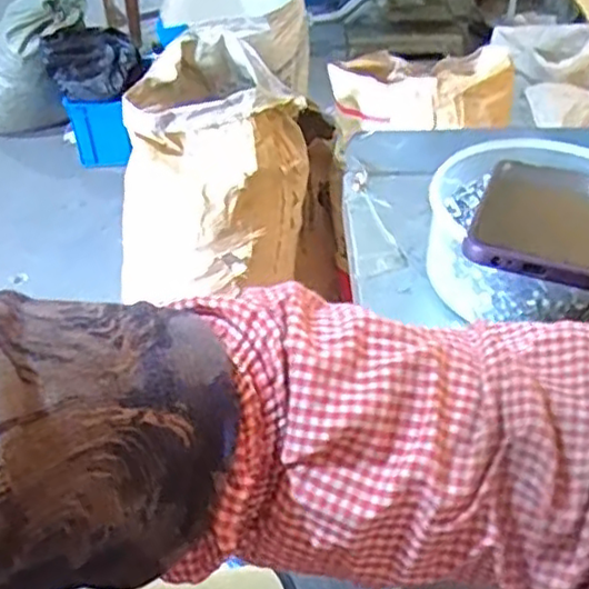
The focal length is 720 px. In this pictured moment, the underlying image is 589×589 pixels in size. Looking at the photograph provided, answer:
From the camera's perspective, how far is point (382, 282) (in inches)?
20.16

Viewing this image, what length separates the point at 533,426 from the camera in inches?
9.99

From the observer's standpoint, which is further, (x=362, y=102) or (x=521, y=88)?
(x=521, y=88)

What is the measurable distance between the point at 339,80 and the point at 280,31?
0.216 metres

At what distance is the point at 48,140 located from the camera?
248.1 centimetres

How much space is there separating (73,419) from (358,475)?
0.106 metres

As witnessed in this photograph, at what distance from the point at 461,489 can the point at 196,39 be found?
51.44 inches

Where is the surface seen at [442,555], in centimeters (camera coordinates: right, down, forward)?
(5.6, 9.8, 26.8)

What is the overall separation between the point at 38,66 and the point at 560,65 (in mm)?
1566

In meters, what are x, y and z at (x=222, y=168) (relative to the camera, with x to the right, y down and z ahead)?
(-0.120, -0.212, 1.207)

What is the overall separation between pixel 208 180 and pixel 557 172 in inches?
30.90

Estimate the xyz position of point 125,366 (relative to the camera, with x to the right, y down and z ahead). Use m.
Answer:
(-0.054, 0.023, 0.226)

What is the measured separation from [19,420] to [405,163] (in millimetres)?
475

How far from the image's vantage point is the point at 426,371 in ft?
0.875

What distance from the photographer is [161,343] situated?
0.796ft

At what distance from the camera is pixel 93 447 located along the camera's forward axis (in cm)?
21.0

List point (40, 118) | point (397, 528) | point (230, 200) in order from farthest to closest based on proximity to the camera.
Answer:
point (40, 118) > point (230, 200) > point (397, 528)

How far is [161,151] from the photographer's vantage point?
121.7 cm

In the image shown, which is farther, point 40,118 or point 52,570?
point 40,118

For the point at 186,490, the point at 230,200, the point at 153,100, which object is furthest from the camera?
the point at 153,100

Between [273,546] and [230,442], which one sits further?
[273,546]

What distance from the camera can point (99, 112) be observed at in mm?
2232

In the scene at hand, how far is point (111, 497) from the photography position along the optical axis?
0.708 feet
